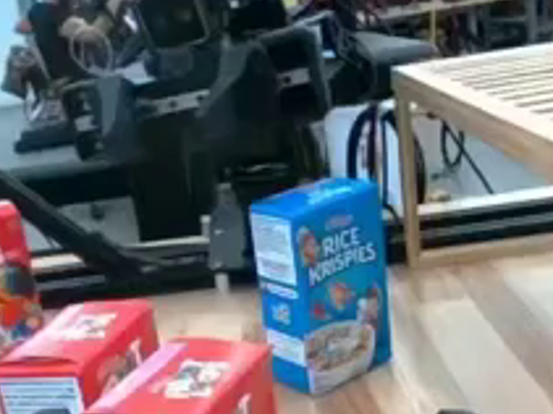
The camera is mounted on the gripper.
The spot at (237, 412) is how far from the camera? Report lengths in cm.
It's roughly 29.7 centimetres from the lens.
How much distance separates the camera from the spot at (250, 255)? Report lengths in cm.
I'd say 78.0 centimetres.
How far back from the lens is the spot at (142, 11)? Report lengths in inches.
23.3 inches from the camera.
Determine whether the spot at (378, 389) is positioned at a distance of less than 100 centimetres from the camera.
Yes.
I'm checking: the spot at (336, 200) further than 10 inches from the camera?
Yes.
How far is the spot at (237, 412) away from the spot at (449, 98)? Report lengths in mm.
Roughly 275 millimetres in a straight line.
